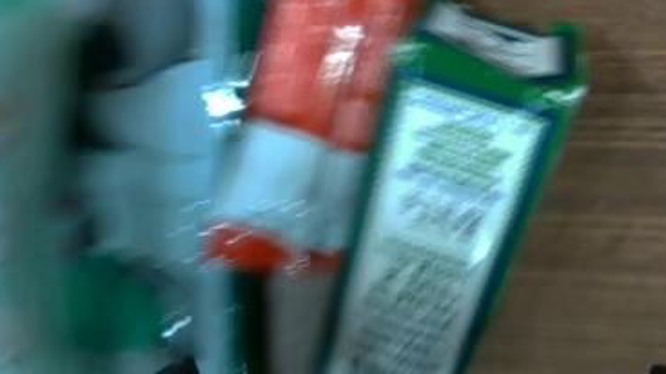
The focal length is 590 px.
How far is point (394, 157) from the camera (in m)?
0.095
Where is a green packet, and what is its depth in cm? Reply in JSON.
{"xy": [489, 80], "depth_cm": 9.2}
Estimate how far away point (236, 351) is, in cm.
13.6
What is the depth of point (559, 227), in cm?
12.5
